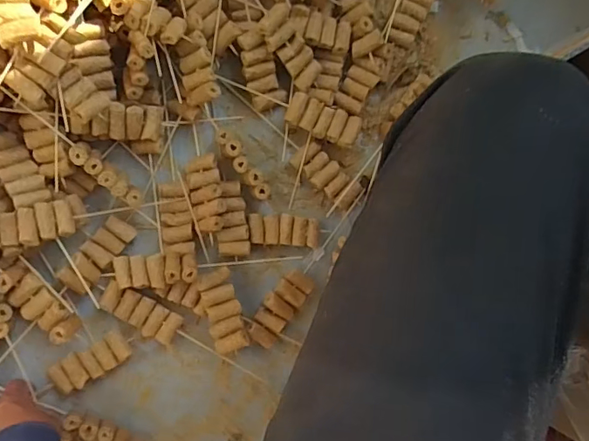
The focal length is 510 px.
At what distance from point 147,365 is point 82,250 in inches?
6.30

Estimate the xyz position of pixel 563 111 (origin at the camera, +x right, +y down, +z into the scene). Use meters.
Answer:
(0.138, -0.056, 0.265)

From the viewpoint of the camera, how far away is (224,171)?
616 millimetres

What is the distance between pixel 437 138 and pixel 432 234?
53 mm

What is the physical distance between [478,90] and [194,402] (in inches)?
19.45

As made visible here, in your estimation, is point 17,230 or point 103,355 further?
point 103,355

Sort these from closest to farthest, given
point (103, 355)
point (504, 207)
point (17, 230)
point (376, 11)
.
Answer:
point (504, 207)
point (17, 230)
point (103, 355)
point (376, 11)

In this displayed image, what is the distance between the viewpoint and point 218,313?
59.7 centimetres

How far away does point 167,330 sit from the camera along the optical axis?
23.90 inches

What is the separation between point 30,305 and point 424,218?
463mm

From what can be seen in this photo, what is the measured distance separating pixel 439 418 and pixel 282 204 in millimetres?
413

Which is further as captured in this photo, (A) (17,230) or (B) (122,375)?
(B) (122,375)

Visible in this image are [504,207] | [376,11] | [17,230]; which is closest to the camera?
[504,207]

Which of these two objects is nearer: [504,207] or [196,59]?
[504,207]

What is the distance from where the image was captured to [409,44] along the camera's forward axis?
2.082 ft

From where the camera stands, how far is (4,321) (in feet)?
1.792

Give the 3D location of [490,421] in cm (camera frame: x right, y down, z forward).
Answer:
(9.9, 10.2, 26.1)

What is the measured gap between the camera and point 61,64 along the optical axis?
492mm

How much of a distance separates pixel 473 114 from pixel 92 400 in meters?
0.541

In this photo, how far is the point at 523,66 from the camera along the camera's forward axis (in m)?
0.267

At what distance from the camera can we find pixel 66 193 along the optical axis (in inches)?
22.65

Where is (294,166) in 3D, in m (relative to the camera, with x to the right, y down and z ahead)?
(0.000, -0.067, 0.629)

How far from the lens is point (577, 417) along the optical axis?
1.594 ft
